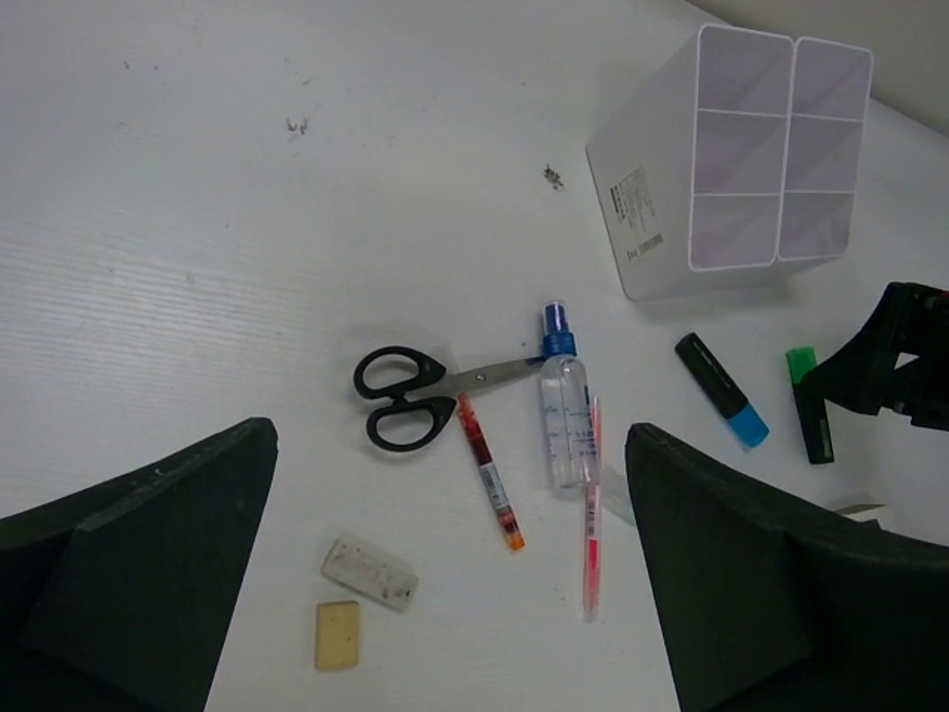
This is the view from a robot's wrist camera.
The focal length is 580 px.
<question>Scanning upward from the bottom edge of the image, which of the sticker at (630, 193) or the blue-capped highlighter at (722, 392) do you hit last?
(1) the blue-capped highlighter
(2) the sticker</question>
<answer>(2)</answer>
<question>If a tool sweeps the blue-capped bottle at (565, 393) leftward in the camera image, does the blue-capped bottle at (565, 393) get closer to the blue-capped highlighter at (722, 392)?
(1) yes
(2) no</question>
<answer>(2)</answer>
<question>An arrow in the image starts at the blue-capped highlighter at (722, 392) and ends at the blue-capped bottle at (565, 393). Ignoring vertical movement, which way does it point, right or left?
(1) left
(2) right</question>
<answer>(1)</answer>
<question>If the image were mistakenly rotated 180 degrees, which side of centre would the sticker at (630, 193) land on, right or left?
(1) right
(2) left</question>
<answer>(2)</answer>
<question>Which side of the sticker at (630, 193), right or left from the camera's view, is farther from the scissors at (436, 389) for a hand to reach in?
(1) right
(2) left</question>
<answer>(1)</answer>
